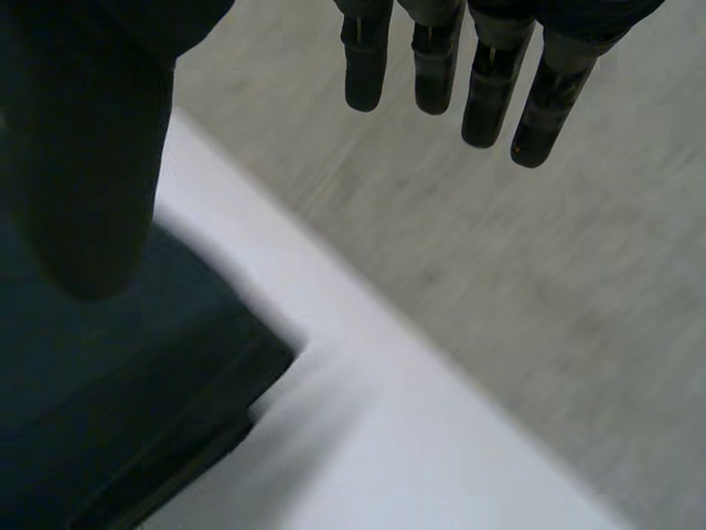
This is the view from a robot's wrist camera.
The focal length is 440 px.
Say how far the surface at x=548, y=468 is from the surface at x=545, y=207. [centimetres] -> 32.6 cm
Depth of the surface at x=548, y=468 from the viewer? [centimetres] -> 53.8 cm
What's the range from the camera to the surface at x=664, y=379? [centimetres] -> 50.8 cm
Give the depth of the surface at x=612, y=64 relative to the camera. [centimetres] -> 49.5 cm
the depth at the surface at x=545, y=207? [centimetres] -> 53.7 cm
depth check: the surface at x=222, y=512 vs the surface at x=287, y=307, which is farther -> the surface at x=287, y=307
